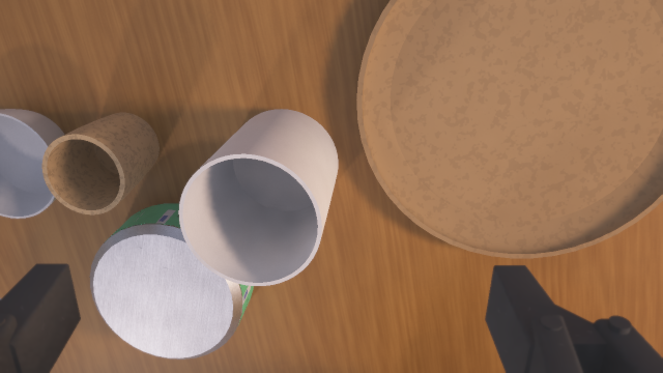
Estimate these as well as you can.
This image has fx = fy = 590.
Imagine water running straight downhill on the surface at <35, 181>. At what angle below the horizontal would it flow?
~0 deg.

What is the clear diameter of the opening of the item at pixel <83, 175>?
~0.036 metres.

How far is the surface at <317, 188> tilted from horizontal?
~89 deg.

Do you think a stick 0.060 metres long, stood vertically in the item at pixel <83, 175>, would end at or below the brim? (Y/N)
N.

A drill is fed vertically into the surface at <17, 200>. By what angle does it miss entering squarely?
~77 deg.

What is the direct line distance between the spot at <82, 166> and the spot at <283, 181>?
~0.104 metres.

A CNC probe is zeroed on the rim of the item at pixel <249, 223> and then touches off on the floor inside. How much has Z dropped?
~0.072 metres.

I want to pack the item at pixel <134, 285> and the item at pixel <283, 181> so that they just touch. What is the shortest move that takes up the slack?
~0.019 metres.

